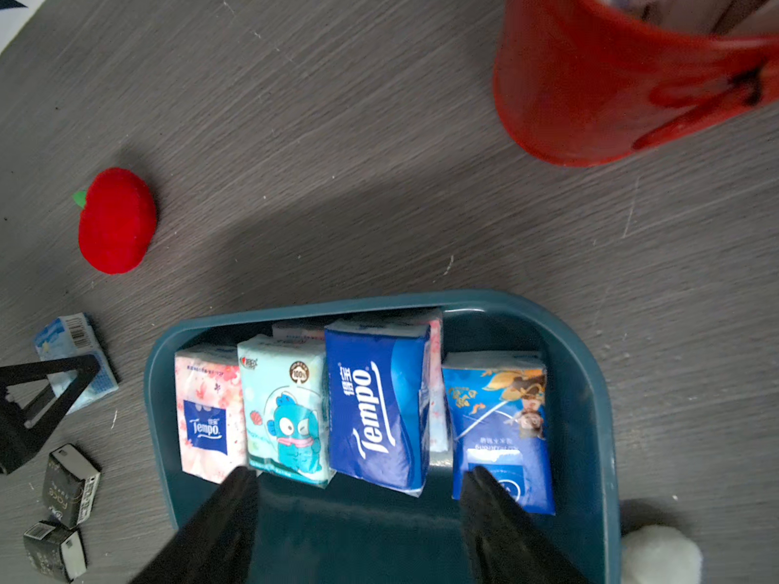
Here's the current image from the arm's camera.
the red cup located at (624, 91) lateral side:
right
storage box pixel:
(587, 405)
